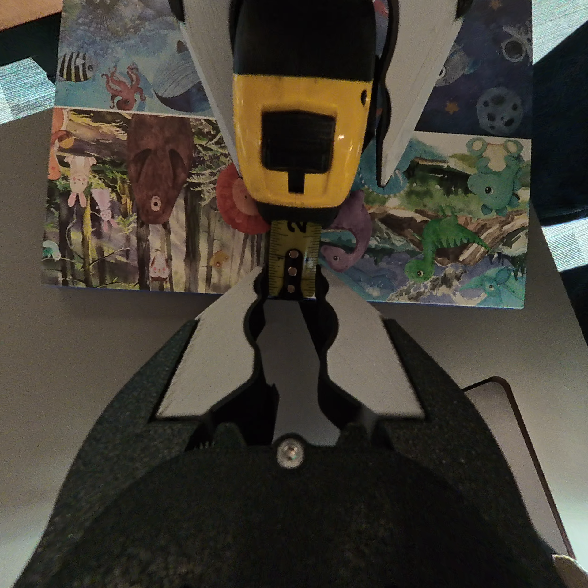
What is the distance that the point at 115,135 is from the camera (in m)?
0.152

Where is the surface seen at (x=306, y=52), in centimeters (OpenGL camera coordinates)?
(0.4, 7.5, -7.7)

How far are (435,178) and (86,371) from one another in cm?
25.7

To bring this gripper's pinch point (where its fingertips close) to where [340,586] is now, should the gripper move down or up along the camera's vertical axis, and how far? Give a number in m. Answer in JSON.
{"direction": "down", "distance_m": 0.058}

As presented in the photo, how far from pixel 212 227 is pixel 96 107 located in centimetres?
10.1

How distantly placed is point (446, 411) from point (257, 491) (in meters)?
0.050

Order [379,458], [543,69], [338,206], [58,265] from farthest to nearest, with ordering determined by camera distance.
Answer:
1. [543,69]
2. [58,265]
3. [338,206]
4. [379,458]

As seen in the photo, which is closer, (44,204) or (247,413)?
(247,413)

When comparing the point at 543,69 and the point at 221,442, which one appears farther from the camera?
the point at 543,69

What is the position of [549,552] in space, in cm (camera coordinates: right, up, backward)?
(16.7, -16.9, -16.1)

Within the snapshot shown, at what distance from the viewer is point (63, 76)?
151 millimetres

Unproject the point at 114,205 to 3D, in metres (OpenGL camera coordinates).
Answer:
(-0.111, 0.055, -0.153)

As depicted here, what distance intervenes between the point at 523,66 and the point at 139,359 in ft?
1.035

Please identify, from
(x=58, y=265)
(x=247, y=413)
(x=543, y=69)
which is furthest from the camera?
(x=543, y=69)

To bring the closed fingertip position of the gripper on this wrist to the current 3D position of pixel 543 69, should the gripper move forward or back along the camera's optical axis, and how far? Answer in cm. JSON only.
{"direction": "forward", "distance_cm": 10.9}

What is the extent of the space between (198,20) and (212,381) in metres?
0.126

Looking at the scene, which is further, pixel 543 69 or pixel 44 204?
pixel 543 69

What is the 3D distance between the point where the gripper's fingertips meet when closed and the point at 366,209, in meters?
0.060

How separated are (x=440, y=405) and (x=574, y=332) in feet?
0.602

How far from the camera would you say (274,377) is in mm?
164

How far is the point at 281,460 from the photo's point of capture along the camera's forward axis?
51 mm

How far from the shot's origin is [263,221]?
0.155 m

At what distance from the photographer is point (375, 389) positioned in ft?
0.226

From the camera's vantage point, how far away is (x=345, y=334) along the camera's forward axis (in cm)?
8.7

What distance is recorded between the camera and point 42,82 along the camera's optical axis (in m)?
0.922

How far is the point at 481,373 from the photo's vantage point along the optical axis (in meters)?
0.164

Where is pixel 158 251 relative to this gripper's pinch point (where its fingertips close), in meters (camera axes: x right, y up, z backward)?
(-0.085, 0.012, -0.002)
